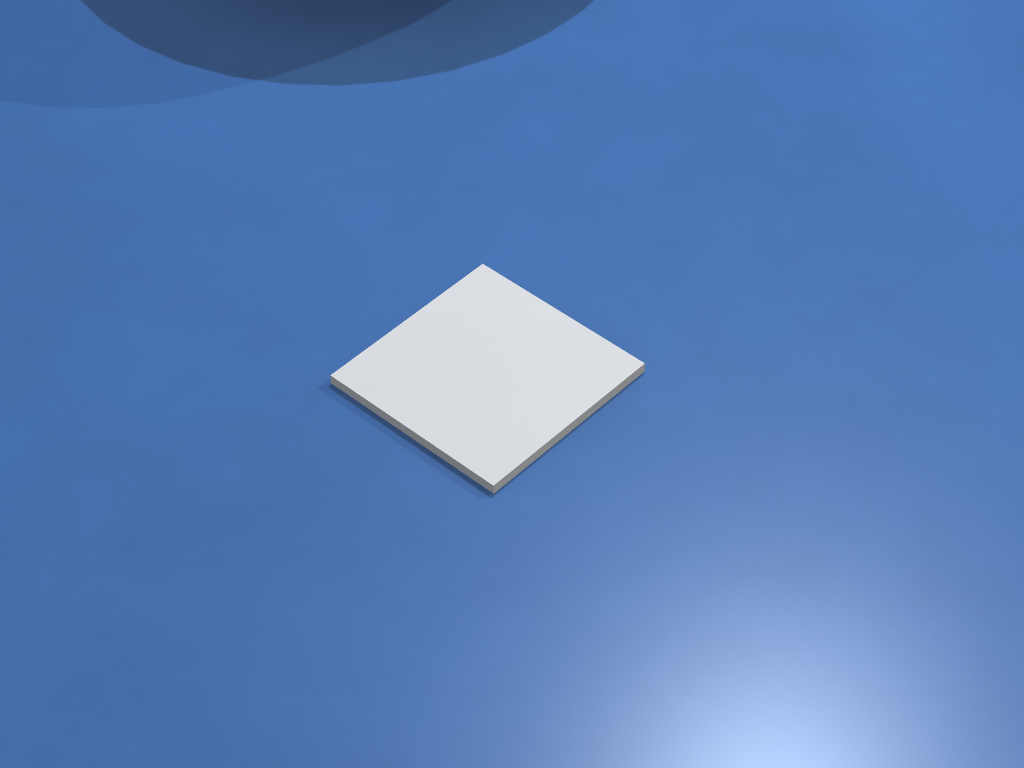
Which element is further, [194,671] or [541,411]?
[541,411]

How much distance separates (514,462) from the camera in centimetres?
59.6

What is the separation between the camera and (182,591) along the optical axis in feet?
1.873

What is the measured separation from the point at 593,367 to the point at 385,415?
58 millimetres

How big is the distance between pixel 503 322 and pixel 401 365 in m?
0.032

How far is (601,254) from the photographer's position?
658 millimetres

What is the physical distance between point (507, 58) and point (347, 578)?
217 millimetres

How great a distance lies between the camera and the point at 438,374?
620 millimetres

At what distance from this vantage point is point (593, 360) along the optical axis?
2.043 feet

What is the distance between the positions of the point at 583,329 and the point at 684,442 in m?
0.048

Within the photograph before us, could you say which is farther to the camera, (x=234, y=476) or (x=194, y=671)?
(x=234, y=476)

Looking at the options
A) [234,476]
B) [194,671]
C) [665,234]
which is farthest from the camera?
[665,234]

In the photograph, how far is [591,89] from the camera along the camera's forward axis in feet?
2.336

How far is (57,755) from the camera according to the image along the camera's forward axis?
1.760 ft

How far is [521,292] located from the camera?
2.107 feet

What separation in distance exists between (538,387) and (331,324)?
2.53 inches

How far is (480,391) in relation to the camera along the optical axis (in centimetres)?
61.5

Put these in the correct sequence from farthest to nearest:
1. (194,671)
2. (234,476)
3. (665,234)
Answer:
(665,234)
(234,476)
(194,671)

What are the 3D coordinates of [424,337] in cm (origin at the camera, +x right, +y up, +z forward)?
(-2.4, 1.3, 63.0)

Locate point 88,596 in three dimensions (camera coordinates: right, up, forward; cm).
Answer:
(-10.6, -5.3, 57.0)

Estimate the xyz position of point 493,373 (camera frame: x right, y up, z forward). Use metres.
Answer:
(-0.005, 0.003, 0.620)

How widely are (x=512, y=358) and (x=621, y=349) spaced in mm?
30

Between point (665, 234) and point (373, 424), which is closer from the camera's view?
point (373, 424)
